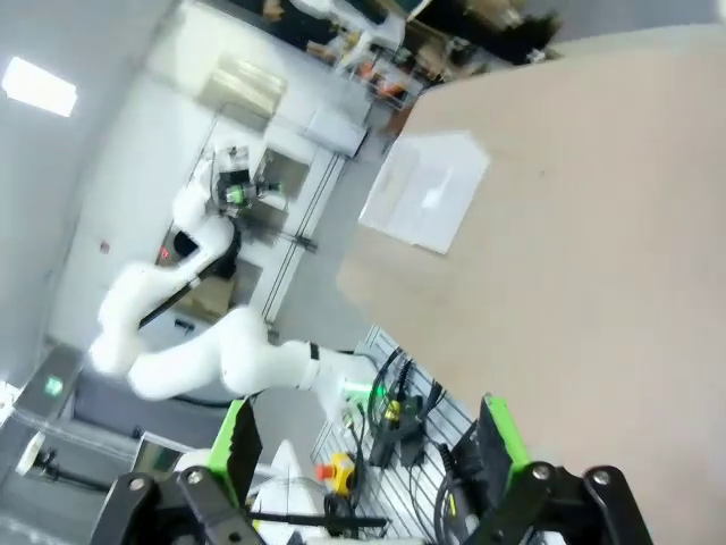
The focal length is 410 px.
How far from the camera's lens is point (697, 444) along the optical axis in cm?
26.3

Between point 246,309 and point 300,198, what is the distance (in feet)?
10.790

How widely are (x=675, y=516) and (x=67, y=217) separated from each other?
13.797ft

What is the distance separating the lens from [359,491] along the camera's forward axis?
2.887 ft

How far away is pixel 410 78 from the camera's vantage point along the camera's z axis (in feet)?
9.193

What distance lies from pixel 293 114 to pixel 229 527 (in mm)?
4223

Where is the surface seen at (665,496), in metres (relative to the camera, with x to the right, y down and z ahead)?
(0.275, 0.191, 0.269)

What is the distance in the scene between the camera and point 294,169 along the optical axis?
3982mm

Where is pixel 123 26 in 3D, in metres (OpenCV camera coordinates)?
(-1.837, -1.980, 2.311)

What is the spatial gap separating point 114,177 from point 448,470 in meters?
3.949

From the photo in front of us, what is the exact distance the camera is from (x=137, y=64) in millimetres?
3104

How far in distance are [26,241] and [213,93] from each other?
2203mm

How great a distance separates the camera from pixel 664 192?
37.4 cm

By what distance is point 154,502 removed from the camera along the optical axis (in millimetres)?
85

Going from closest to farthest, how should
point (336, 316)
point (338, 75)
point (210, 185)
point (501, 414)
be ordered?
point (501, 414) < point (210, 185) < point (336, 316) < point (338, 75)

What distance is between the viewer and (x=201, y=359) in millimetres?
854

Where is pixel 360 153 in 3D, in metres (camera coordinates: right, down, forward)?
(-0.040, -1.291, 3.882)

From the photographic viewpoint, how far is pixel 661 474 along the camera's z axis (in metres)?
0.283

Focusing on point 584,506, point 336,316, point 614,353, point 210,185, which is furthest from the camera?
point 336,316

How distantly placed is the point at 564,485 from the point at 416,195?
83.3cm

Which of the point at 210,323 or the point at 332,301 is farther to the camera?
the point at 210,323

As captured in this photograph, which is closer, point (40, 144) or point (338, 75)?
point (40, 144)

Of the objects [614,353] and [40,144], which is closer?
[614,353]
